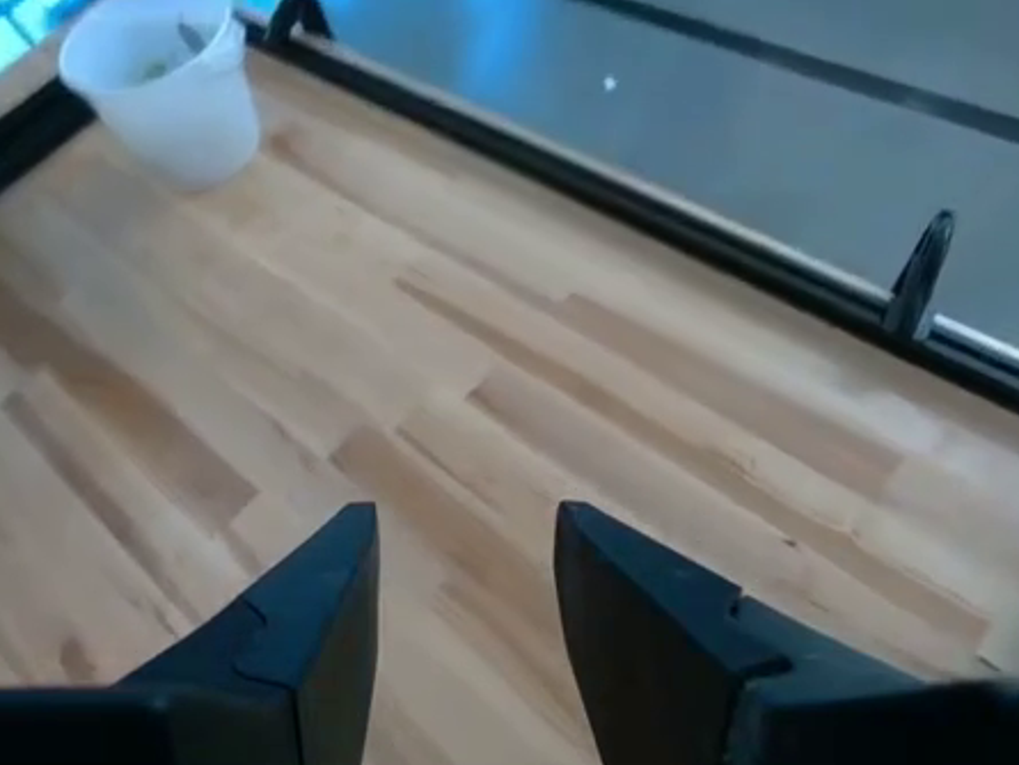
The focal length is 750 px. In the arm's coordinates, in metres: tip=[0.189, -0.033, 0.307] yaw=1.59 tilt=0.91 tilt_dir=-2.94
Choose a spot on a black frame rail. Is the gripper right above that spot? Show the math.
Black frame rail: pixel (889, 317)
Going straight down, the gripper lands at: (573, 752)
Offset right in the image ≈ 0.214 m
Offset up in the image ≈ 0.234 m
Image right, in the arm's axes = (cos(yaw), sin(yaw)) = (cos(1.59), sin(1.59)) = (-0.019, 1.000)
Image up, in the arm's axes = (-sin(yaw), cos(yaw)) = (-1.000, -0.019)
Move = offset right * image right + offset up * image up = 0.214 * (-0.019, 1.000) + 0.234 * (-1.000, -0.019) = (-0.238, 0.210) m
Target = tip + move = (0.189, -0.033) + (-0.238, 0.210) = (-0.049, 0.177) m
Length of the move = sqrt((-0.238)^2 + 0.210^2) = 0.317 m
Lined up (within 0.02 m)? 0.317 >= 0.02, so no
